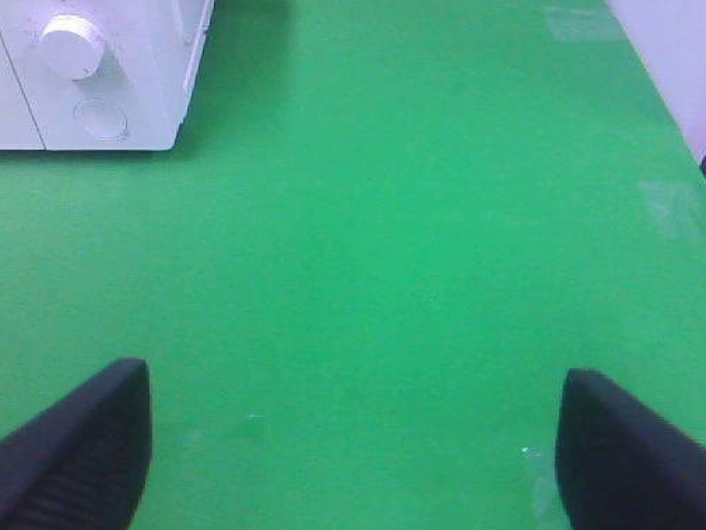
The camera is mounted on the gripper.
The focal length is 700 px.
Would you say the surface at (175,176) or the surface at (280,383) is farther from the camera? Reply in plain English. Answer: Checking the surface at (175,176) against the surface at (280,383), the farther from the camera turns out to be the surface at (175,176).
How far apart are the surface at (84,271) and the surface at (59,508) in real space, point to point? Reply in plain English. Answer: The actual distance between the surface at (84,271) and the surface at (59,508) is close to 40.3 centimeters.
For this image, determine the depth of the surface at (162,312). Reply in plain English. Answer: The depth at the surface at (162,312) is 43.9 centimeters.
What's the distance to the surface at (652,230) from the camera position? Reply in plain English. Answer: In camera coordinates, the surface at (652,230) has a depth of 49.1 centimeters.
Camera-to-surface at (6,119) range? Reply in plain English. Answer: The surface at (6,119) is at a depth of 48.5 centimeters.
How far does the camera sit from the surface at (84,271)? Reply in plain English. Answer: Seen from the camera, the surface at (84,271) lies at a depth of 45.9 centimeters.
